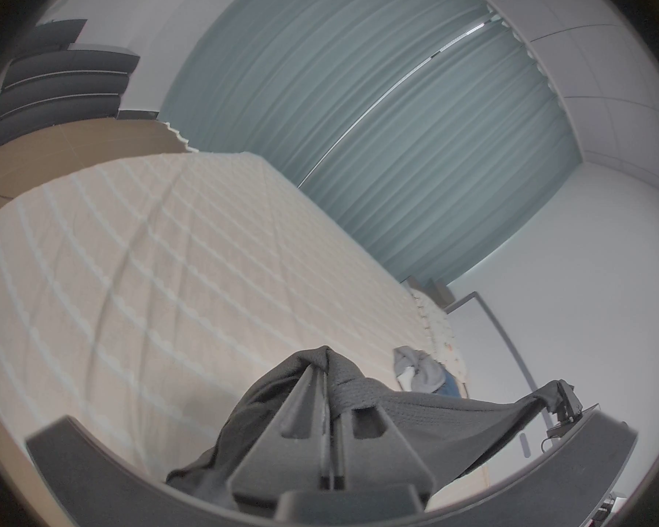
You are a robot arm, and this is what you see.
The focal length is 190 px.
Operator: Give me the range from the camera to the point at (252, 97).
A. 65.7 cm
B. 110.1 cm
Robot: B.
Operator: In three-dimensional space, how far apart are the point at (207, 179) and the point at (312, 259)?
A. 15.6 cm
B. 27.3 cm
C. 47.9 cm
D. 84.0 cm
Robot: C.
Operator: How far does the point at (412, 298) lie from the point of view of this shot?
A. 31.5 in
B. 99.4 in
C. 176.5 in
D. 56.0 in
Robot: D.
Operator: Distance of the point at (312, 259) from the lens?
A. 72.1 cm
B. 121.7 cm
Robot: A.
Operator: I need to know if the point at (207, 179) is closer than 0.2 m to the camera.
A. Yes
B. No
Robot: B.
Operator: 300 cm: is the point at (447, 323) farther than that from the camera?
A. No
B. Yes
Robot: A.
